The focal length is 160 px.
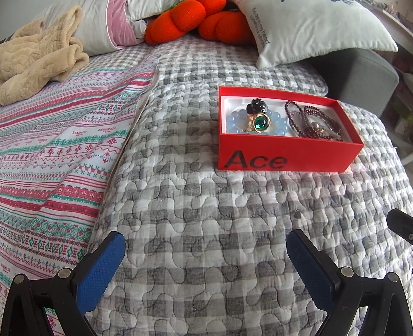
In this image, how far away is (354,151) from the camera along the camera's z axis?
0.18m

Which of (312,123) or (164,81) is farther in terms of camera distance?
(164,81)

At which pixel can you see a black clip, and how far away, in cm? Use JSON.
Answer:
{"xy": [256, 106], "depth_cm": 20.3}

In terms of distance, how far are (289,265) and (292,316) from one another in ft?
0.17

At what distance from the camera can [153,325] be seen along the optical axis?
12.2 cm

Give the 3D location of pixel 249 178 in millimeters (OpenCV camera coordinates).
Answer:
(49, 6, 217)

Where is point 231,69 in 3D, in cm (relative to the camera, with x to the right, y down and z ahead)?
(5.9, -25.0, 40.4)

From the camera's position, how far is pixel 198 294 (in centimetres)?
14.1

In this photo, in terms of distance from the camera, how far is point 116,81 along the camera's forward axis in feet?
1.45

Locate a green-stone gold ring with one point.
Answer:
(260, 123)

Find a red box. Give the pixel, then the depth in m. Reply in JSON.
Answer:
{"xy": [286, 157], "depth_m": 0.200}

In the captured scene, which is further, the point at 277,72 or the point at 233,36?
the point at 233,36

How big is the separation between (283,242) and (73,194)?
30.5 centimetres

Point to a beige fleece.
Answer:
[38,62]

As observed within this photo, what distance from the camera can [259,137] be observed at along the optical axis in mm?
177

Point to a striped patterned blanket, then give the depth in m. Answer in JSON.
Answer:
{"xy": [52, 144], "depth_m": 0.319}

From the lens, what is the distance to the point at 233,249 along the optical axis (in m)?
0.17

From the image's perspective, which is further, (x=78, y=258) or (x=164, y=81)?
(x=164, y=81)

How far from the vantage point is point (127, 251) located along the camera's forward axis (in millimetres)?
166

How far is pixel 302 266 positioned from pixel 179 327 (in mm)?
119

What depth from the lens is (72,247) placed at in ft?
0.68

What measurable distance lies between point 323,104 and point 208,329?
12.23 inches

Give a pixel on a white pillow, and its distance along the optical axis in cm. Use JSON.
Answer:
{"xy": [317, 28], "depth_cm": 28.1}
